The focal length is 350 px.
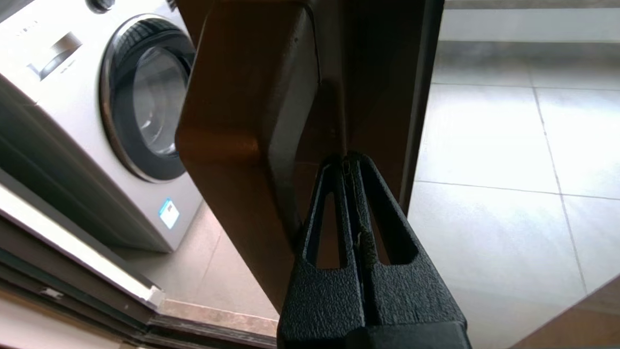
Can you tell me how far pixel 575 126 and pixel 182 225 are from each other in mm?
1482

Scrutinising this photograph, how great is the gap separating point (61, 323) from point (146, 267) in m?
0.417

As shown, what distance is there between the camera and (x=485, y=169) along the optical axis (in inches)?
48.15

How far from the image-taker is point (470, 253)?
1071mm

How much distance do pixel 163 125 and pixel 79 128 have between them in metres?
0.272

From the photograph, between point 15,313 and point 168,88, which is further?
point 168,88

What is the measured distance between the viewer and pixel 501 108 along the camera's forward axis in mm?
1354

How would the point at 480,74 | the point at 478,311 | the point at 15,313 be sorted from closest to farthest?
the point at 15,313, the point at 478,311, the point at 480,74

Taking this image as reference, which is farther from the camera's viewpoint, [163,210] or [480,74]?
[480,74]

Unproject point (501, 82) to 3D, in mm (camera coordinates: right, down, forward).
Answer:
(810, -391, 1423)

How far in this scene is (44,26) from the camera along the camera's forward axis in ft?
2.240

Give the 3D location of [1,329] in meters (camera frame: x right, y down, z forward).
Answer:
(-0.608, 0.305, 0.681)

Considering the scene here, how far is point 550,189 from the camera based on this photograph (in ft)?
3.752

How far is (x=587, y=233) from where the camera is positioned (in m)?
1.046

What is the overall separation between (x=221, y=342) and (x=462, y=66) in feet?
4.695

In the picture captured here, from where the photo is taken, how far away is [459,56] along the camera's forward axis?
149.8cm

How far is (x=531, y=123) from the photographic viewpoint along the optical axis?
1.297m
